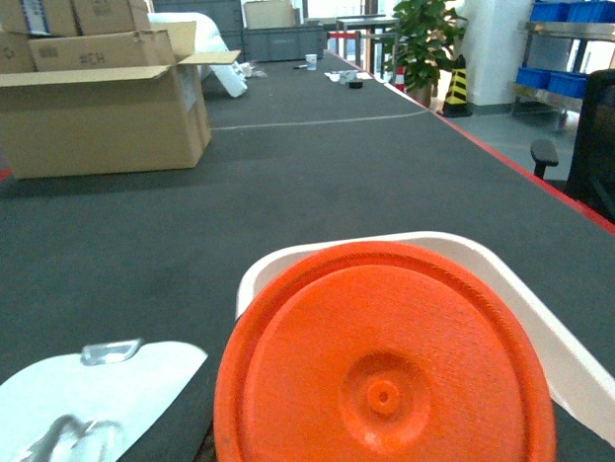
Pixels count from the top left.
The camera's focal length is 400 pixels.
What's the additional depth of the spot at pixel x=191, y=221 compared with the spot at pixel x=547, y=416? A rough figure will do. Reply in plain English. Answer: Roughly 0.71 meters farther from the camera.
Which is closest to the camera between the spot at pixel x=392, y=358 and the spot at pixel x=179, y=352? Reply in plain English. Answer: The spot at pixel x=392, y=358.
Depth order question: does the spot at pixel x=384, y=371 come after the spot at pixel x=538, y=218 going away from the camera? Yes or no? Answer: No
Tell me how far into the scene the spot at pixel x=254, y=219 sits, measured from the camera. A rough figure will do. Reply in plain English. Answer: Estimated at 0.77 meters.
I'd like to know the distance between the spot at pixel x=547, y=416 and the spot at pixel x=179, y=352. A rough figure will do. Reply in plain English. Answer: Best guess: 0.45 meters.
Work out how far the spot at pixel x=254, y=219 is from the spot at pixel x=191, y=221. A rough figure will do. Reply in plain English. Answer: roughly 0.12 meters
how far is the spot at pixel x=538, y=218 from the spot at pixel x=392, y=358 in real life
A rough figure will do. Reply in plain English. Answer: Approximately 0.77 meters.
